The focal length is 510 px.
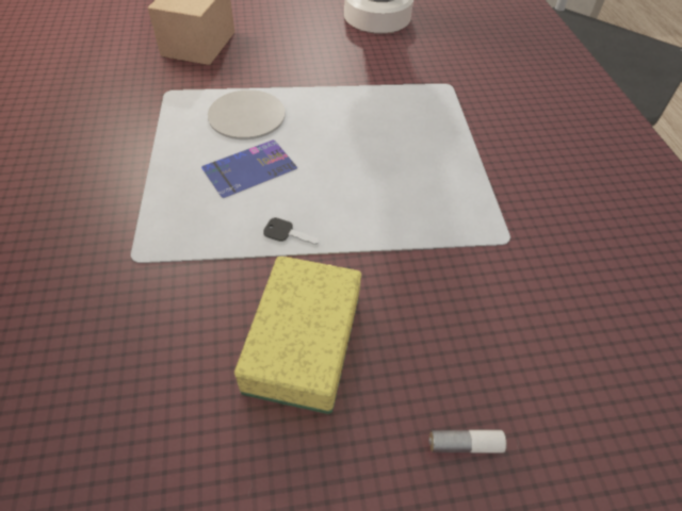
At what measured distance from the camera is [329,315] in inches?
14.95

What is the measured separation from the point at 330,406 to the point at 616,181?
0.39 meters

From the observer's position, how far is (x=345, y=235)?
0.47 m

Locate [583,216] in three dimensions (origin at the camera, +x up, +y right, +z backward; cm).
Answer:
(3.8, 23.9, -50.0)

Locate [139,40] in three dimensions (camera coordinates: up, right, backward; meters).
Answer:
(0.283, -0.267, -0.670)

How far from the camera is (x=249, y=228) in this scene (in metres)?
0.47

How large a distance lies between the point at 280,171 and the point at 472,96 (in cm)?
26.5

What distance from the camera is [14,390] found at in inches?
14.68

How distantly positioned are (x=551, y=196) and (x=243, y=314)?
1.078 ft

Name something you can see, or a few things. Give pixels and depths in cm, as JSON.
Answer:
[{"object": "box", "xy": [192, 28], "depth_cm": 60.5}, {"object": "coaster", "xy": [246, 114], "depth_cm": 57.2}, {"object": "card", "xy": [248, 168], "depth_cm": 52.3}, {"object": "battery", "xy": [467, 441], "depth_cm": 34.7}]

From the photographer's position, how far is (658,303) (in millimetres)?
439

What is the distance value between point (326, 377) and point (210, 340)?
0.11 meters

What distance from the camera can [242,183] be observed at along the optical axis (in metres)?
0.51

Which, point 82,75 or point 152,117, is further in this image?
point 82,75

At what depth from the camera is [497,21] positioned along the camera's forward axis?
2.401 ft

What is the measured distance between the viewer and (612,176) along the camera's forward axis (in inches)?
21.15

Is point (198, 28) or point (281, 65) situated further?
point (281, 65)

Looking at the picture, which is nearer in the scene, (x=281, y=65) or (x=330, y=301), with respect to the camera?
(x=330, y=301)
